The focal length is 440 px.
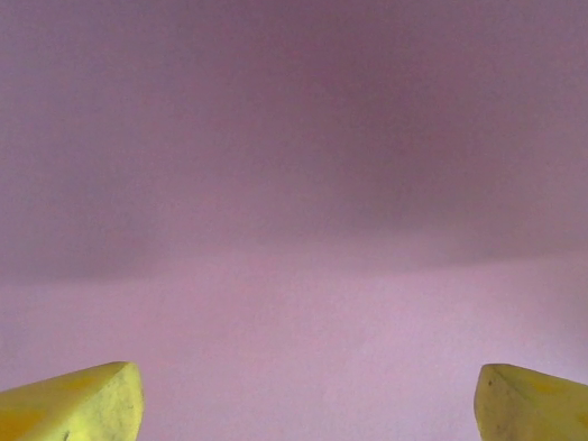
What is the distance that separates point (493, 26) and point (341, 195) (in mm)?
51

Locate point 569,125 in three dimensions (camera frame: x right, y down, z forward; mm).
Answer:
(66, -23, 104)

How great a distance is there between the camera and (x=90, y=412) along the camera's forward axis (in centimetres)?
7.5

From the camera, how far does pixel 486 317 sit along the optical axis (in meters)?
0.12

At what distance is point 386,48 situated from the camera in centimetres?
9.8

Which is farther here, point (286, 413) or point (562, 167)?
point (286, 413)

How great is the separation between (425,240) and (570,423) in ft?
0.18

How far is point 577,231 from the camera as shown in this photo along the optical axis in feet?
0.37

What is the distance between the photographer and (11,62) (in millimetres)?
99

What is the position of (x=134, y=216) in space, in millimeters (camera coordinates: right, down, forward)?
(-40, -1, 112)

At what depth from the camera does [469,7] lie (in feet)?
0.31

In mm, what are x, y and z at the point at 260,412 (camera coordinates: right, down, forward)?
(-10, 59, 136)

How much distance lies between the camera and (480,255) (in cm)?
11.7

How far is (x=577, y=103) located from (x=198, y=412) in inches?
5.28

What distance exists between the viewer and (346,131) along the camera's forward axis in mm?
105

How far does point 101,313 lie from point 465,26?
11.7 centimetres

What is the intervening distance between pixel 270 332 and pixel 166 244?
3.8 cm

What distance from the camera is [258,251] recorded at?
11.6cm

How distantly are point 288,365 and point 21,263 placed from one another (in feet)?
0.26

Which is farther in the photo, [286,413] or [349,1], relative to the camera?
[286,413]

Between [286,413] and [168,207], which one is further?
[286,413]
